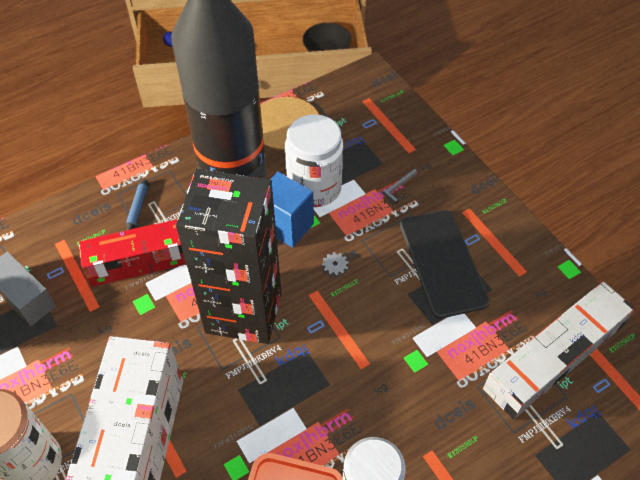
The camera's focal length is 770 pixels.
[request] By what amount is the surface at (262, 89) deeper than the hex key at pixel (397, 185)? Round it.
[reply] 111 cm
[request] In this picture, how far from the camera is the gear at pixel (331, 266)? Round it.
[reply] 92 cm
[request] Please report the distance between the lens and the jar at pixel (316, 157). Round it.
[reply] 90 cm
